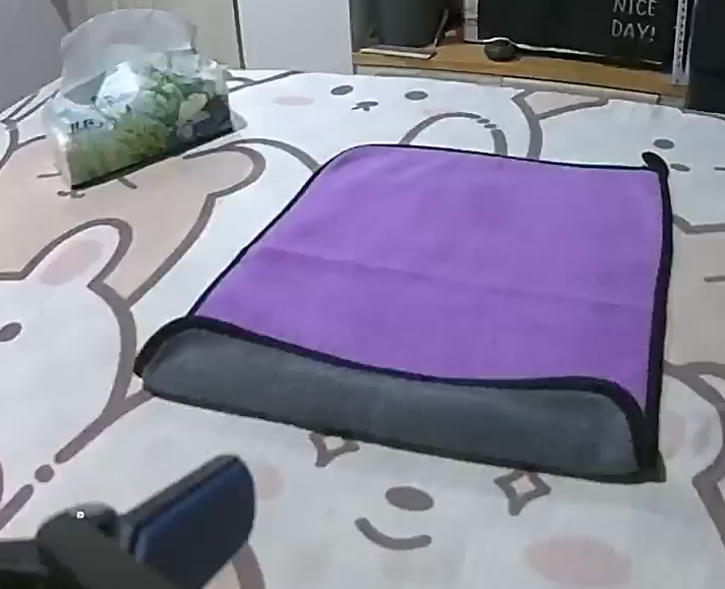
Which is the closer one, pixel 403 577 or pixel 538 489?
pixel 403 577

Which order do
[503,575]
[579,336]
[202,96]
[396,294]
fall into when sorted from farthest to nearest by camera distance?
[202,96]
[396,294]
[579,336]
[503,575]

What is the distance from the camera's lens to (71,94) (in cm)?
65.8

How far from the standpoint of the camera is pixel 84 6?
136.2cm

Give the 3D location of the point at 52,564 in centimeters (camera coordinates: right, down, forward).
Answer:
(-3.9, 3.2, 8.4)

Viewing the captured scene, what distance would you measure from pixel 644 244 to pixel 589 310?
9.2 cm

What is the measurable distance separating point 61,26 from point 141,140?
825mm

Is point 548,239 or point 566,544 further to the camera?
point 548,239

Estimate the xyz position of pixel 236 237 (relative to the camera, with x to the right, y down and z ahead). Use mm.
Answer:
(-97, -43, 574)

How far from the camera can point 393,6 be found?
7.604 ft

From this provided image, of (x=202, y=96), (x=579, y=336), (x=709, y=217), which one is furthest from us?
(x=202, y=96)

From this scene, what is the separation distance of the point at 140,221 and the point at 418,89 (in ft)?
1.099

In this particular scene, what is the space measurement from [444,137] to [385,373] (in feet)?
1.081

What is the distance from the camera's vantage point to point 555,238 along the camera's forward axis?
0.526 meters

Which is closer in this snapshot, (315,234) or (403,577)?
(403,577)

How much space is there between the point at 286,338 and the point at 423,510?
151mm

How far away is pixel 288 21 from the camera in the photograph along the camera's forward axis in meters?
2.421

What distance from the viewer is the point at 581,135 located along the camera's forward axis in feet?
2.197

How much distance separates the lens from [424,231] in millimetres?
550

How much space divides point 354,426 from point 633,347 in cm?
17.2

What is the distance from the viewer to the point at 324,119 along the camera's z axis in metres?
0.741

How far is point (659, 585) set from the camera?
0.992 ft

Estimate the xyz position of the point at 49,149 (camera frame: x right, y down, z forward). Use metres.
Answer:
(-0.343, -0.153, 0.759)
